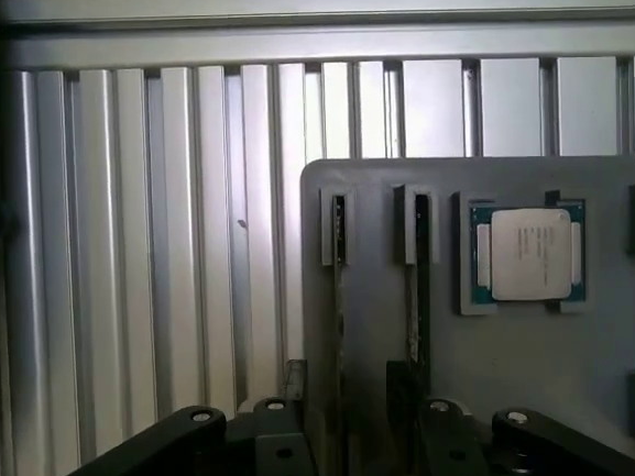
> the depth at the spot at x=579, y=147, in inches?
8.6 inches or so.
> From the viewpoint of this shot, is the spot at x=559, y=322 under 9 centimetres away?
No
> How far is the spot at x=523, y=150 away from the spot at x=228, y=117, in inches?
~5.9 inches
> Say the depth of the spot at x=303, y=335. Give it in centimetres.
Maybe 21.5 centimetres.
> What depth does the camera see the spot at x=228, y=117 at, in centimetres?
It's 22.0 centimetres away.
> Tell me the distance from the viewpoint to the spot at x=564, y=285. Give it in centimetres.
19.8 centimetres, roughly.
